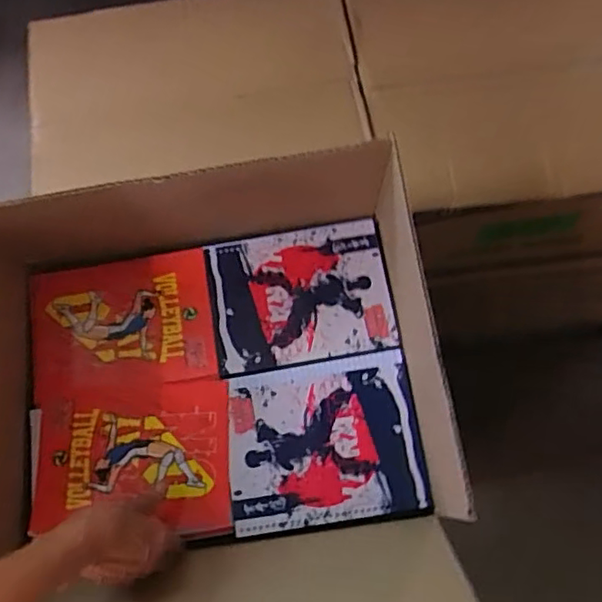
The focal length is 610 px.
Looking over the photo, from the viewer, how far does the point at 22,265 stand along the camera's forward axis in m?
0.687

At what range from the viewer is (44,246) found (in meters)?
0.691

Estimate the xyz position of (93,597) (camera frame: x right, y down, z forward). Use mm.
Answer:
(-177, 253, 522)

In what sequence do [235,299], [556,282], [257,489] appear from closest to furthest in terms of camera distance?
[257,489]
[235,299]
[556,282]

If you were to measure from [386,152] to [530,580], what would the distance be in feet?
2.491

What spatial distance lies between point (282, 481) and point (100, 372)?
230mm

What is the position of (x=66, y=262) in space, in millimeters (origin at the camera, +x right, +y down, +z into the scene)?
(-268, -44, 699)

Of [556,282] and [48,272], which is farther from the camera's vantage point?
[556,282]

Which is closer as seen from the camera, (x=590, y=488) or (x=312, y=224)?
(x=312, y=224)

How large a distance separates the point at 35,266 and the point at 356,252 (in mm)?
366

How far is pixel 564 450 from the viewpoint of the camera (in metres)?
0.955

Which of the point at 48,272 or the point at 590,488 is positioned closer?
the point at 48,272

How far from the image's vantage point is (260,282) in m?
0.689

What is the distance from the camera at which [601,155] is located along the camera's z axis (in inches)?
29.06

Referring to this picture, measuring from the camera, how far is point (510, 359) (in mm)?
991

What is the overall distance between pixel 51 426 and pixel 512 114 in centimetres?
64.8

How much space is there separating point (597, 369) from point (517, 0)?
0.562 meters

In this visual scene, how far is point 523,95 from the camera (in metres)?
0.753

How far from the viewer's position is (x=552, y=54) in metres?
0.759

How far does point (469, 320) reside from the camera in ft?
3.238

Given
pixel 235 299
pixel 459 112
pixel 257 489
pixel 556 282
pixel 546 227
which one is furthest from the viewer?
pixel 556 282

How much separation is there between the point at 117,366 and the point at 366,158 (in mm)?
346

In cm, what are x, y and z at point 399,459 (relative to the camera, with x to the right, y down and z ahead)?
(10.0, 16.2, 62.3)
